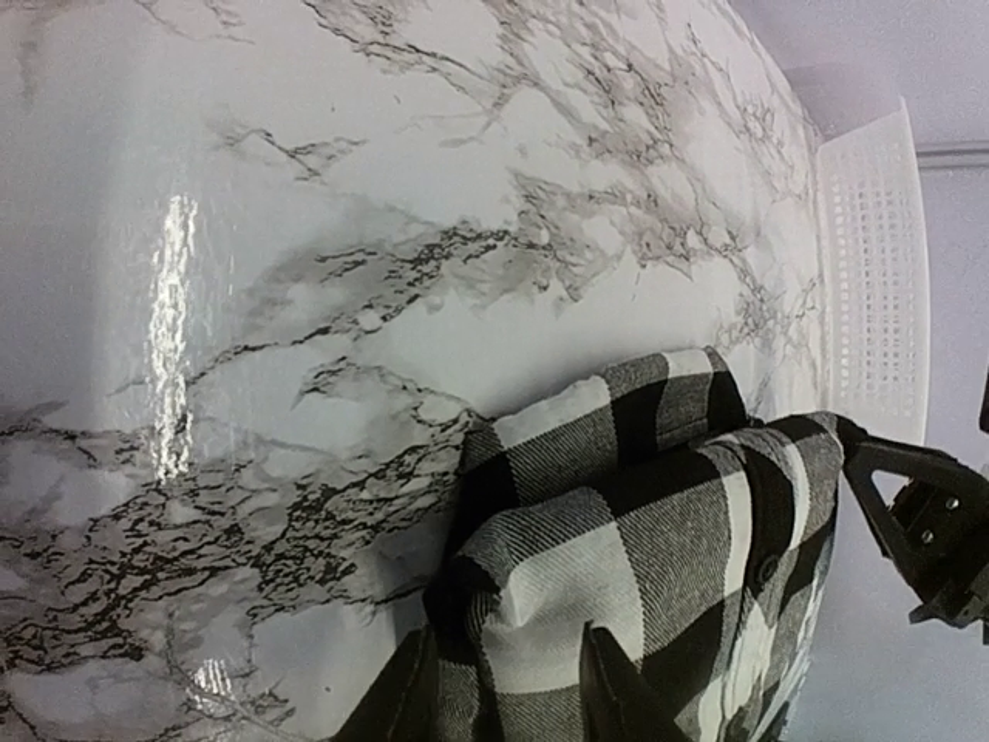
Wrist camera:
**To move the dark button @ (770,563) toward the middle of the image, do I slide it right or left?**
left

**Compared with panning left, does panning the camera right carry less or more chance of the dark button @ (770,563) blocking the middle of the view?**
more

